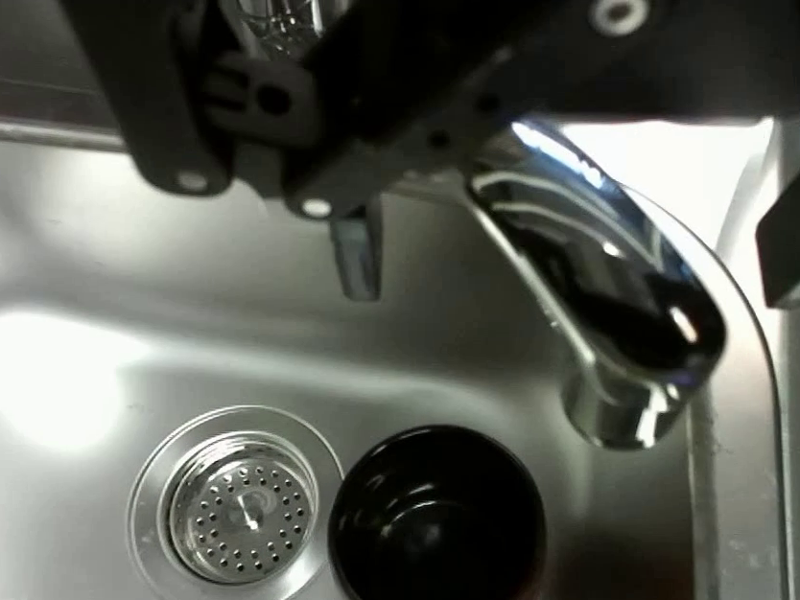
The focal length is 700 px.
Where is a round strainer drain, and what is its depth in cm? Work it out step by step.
Location: (239, 506)
Endpoints: (171, 536), (305, 488)
Span in the image = √((305 - 171)² + (536 - 488)²) = 142 px
Real span ≈ 7.2 cm
Depth = focal length × real span / span in the image = 700 × 7.2 / 142 = 35.5 cm
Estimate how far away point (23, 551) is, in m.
0.36
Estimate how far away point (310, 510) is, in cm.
36.9
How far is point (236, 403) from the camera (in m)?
0.39
